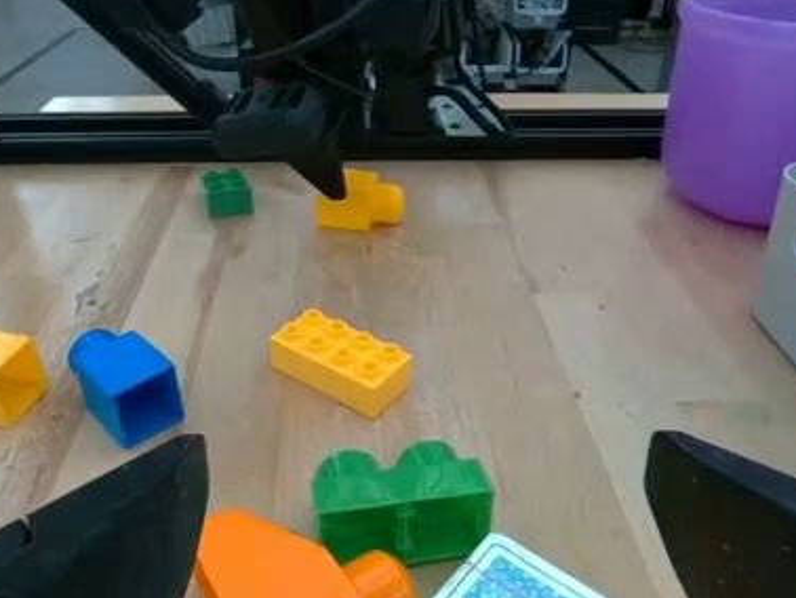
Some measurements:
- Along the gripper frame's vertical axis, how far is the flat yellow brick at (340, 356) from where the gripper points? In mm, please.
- Down by 64mm.
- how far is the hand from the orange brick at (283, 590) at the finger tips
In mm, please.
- 120mm.
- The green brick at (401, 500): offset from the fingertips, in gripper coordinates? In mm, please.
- Right by 4mm, down by 80mm and forward by 108mm.
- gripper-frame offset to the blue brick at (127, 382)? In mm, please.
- Left by 109mm, down by 62mm and forward by 169mm.
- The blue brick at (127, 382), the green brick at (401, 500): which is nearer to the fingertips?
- The green brick.
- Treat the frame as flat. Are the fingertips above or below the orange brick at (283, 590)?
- Above.
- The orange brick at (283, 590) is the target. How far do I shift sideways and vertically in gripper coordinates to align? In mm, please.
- Left by 34mm and down by 89mm.
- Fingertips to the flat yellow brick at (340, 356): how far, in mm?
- 214mm.
